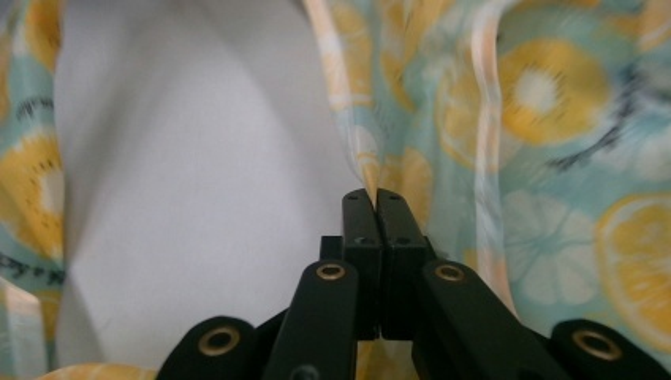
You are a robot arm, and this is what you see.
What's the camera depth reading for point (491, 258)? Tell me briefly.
That's 10.8 centimeters.
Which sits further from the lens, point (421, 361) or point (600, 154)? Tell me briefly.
point (600, 154)
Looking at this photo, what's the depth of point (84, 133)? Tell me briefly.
I'd say 15.9 centimeters.
